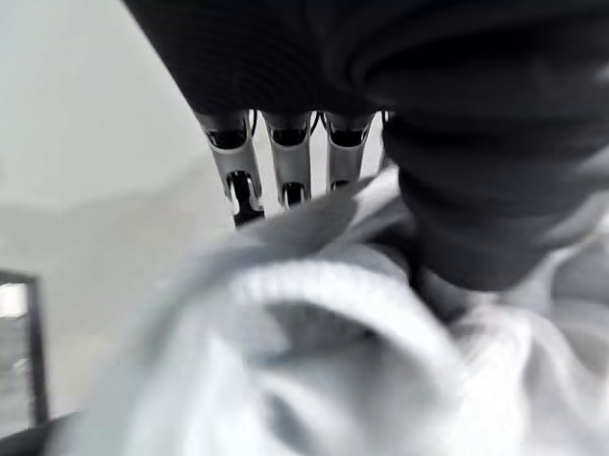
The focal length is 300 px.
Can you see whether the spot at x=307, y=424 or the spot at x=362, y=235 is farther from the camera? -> The spot at x=362, y=235
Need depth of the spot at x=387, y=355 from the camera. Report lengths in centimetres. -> 8.3cm
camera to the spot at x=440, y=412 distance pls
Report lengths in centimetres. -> 7.6cm
